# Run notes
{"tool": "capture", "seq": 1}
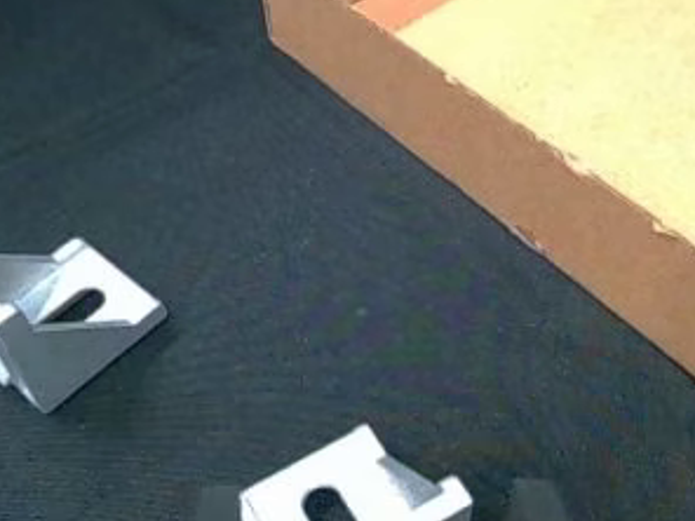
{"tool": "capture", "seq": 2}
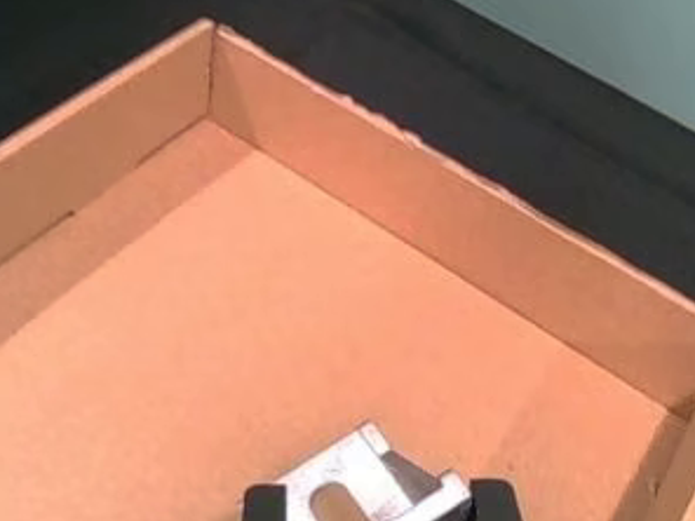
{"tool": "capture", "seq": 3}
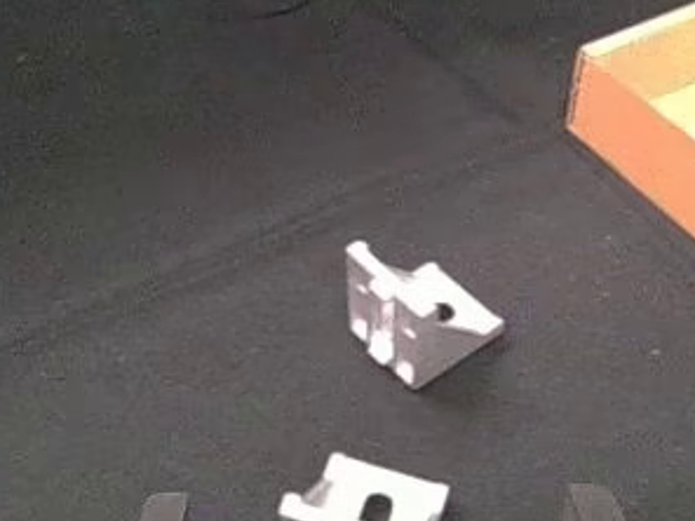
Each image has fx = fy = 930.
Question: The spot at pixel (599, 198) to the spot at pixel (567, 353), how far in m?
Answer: approximately 0.077m

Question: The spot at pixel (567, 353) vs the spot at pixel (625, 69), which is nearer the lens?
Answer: the spot at pixel (567, 353)

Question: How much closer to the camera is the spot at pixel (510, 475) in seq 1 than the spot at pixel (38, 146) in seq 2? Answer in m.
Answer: 0.045m

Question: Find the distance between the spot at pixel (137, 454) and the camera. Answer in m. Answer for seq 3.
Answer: approximately 0.284m

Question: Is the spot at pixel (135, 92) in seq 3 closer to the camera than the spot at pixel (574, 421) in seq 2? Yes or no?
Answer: no

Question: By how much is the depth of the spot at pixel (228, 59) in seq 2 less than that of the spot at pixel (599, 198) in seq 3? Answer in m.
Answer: 0.053m

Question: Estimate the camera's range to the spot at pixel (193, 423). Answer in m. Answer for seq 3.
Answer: approximately 0.291m

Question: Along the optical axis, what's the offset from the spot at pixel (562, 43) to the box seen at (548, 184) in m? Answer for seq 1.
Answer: approximately -0.072m

